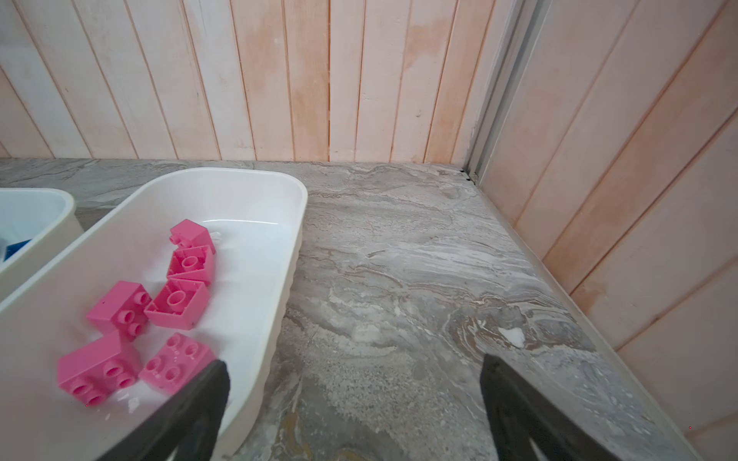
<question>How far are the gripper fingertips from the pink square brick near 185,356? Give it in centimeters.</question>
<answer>My estimate: 14 cm.</answer>
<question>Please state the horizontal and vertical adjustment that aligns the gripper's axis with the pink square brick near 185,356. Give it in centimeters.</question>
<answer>It's 11 cm to the left and 7 cm down in the gripper's frame.</answer>
